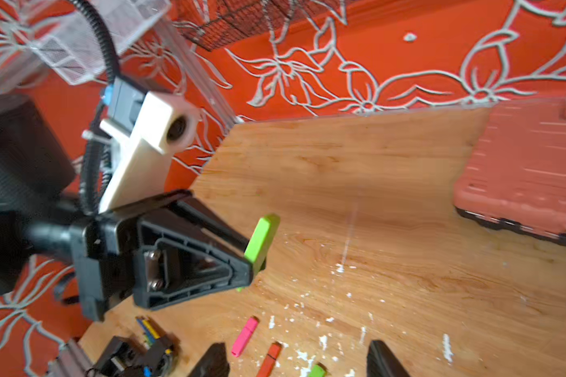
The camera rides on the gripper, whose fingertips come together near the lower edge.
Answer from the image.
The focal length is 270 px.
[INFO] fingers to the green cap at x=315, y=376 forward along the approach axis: 17cm.
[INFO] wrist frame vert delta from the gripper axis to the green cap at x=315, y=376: 27cm down.
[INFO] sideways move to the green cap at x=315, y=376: 2cm to the right.
